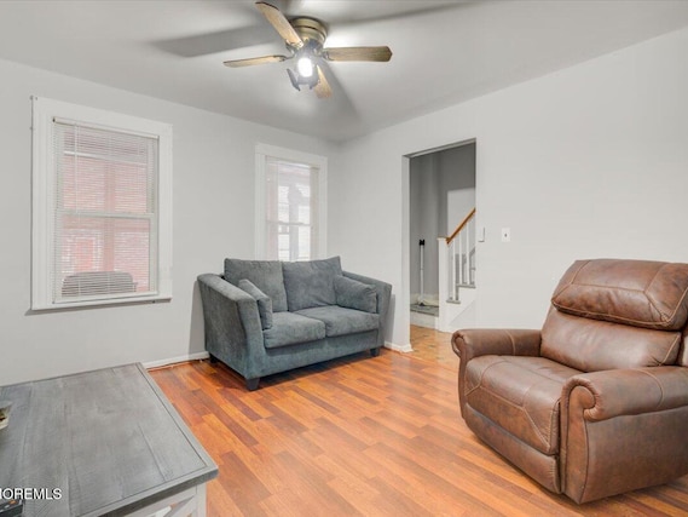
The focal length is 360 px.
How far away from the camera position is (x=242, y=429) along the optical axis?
2185 millimetres

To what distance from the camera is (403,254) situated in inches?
154

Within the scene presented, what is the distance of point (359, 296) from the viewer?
364cm

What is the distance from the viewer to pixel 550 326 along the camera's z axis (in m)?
2.30

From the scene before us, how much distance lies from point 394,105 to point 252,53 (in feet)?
4.72

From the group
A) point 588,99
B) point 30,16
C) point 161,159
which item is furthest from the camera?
point 161,159

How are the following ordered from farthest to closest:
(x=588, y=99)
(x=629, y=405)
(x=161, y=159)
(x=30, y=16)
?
1. (x=161, y=159)
2. (x=588, y=99)
3. (x=30, y=16)
4. (x=629, y=405)

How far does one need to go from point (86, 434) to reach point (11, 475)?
24 centimetres

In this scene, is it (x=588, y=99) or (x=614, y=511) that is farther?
(x=588, y=99)

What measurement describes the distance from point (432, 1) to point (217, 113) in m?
2.36

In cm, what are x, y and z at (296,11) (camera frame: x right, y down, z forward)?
(-26, -135, 194)

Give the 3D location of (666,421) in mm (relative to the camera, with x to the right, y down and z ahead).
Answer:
(1381, 701, 1604)

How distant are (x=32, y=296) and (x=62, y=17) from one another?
1.90 metres

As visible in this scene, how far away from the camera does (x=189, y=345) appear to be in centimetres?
339

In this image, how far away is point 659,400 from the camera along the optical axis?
5.13 feet

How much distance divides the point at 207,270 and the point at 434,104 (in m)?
2.68

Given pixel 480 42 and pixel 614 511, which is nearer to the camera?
pixel 614 511

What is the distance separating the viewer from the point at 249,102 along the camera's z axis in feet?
10.6

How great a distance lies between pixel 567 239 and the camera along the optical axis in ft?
8.80

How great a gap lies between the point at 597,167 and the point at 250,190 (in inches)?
118

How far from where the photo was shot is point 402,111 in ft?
11.5

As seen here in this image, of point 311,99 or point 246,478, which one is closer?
point 246,478

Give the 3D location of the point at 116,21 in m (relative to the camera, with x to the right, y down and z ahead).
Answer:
(-1.34, -1.39, 2.04)
